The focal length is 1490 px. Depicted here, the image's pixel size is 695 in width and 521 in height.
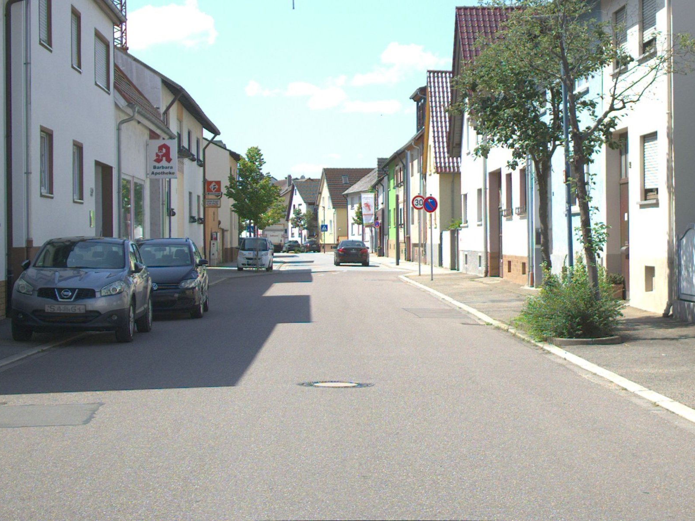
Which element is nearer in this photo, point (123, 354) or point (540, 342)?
point (123, 354)

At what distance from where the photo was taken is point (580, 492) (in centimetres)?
886

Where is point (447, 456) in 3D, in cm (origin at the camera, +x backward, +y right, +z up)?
(-1026, 69, -134)

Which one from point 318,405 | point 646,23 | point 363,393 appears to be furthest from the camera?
point 646,23

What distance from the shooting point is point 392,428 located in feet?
38.3

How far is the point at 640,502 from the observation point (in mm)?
8562

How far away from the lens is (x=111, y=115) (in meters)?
37.0

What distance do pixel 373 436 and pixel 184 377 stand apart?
532 centimetres

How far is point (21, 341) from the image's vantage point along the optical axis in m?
21.8

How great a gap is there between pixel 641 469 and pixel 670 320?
15.6m

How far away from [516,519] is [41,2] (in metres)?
21.7

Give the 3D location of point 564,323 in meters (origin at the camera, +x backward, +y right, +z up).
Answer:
(-21.09, 3.08, -0.89)

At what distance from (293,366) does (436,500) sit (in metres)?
8.84

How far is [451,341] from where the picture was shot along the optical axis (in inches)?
865

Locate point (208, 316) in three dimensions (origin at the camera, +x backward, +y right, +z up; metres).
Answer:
(-29.09, -2.71, -1.08)

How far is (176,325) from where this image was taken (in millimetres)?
26287

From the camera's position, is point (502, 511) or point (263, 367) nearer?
point (502, 511)

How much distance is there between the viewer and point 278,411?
12.7 meters

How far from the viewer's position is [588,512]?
8197 mm

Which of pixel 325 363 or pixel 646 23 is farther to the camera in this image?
pixel 646 23

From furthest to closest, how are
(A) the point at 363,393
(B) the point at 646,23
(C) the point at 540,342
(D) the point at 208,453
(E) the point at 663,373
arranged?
(B) the point at 646,23, (C) the point at 540,342, (E) the point at 663,373, (A) the point at 363,393, (D) the point at 208,453

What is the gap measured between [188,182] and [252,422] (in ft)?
154

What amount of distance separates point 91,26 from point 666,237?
1476 cm
